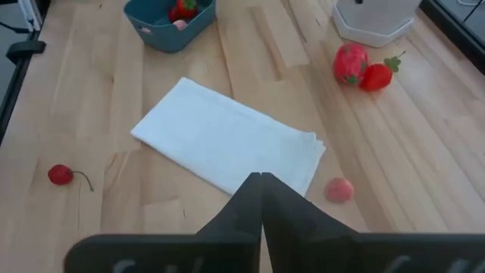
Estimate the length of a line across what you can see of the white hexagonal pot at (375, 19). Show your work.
Real size ≈ 12.2 cm
Edge pixels: (335, 23), (411, 23)
Size in pixels = 411 − 335 = 76 px
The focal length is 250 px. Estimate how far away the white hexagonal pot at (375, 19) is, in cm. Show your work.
Distance from the camera = focal length × real size / size in pixels = 250 × 12.2 / 76 = 40.1 cm
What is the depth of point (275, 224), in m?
0.08
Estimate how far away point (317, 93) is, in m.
0.37
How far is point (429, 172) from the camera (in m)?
0.30
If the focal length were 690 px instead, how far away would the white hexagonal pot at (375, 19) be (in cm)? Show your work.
Distance from the camera = focal length × real size / size in pixels = 690 × 12.2 / 76 = 110.8 cm
